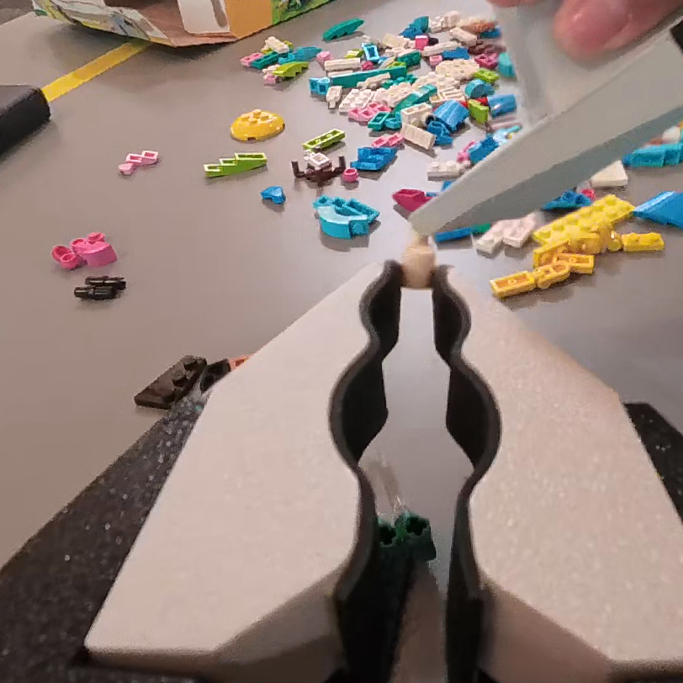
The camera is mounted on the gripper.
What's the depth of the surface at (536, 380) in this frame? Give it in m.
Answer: approx. 0.097 metres
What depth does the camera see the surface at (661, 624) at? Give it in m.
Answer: approx. 0.064 metres
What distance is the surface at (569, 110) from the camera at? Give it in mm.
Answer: approx. 128 millimetres
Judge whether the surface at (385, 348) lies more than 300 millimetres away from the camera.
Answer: no
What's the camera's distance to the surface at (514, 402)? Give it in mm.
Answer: approx. 93 millimetres
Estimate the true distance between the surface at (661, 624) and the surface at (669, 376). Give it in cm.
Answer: approx. 17.6 centimetres
